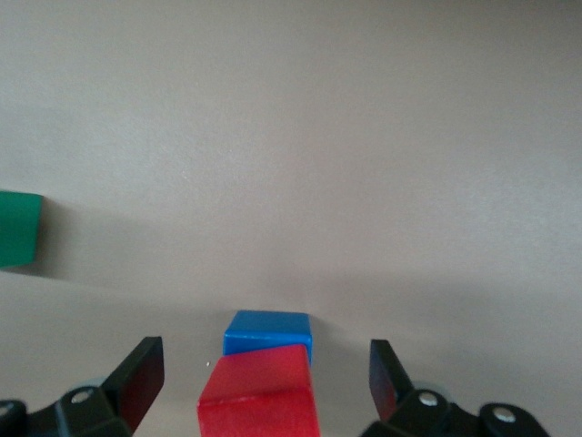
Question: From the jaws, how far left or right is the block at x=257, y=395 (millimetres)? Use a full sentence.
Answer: To line the gripper up with the block at x=257, y=395, it needs to move 4 millimetres to the left.

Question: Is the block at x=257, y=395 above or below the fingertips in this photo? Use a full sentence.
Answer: The block at x=257, y=395 appears below the fingertips in the photo.

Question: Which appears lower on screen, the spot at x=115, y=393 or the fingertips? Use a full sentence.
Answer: The spot at x=115, y=393 is lower in the picture.

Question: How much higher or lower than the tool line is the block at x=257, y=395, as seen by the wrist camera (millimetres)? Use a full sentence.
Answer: Looking through the wrist camera, the vertical separation between the gripper's forward line and the block at x=257, y=395 is 10 millimetres down.

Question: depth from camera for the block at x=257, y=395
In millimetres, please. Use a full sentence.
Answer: The block at x=257, y=395 has a depth from the camera of 143 millimetres.

